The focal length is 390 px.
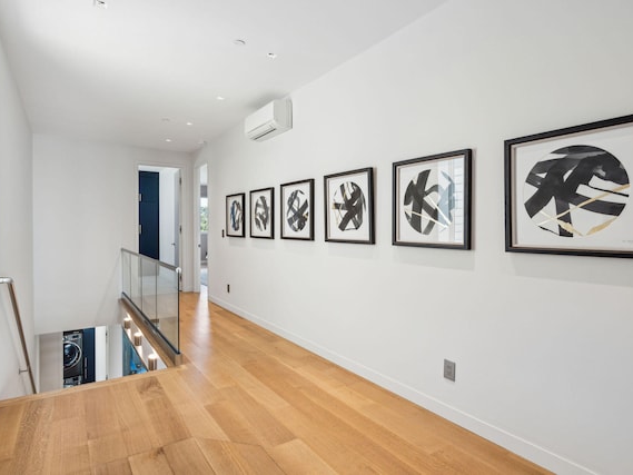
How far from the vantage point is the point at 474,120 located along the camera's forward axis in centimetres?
241

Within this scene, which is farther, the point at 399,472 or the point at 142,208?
the point at 142,208

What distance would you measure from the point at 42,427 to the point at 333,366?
7.14ft

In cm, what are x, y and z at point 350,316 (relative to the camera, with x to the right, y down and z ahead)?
(30, 69, 343)

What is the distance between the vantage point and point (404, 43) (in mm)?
2880

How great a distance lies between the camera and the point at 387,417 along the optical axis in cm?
259

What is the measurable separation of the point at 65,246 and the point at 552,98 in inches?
284

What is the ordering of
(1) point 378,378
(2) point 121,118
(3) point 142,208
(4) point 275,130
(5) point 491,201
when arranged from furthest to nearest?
1. (3) point 142,208
2. (2) point 121,118
3. (4) point 275,130
4. (1) point 378,378
5. (5) point 491,201

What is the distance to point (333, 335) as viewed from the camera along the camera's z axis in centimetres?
365

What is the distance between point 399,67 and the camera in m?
2.92

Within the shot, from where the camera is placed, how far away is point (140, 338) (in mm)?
5035

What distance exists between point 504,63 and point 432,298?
150 cm

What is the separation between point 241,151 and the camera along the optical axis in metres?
5.45

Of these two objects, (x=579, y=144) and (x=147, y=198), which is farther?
(x=147, y=198)

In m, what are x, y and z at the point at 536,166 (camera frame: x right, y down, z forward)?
(1.16, -0.38, 2.08)

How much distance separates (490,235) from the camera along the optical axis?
2.34 m

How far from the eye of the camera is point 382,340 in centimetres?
309

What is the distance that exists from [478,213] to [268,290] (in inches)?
116

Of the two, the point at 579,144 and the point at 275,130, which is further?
the point at 275,130

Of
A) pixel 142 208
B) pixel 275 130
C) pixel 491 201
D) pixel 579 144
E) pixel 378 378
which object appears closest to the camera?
pixel 579 144

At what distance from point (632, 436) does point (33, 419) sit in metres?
3.35

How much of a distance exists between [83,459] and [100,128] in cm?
513

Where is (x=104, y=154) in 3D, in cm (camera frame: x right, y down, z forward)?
(-377, -148, 685)
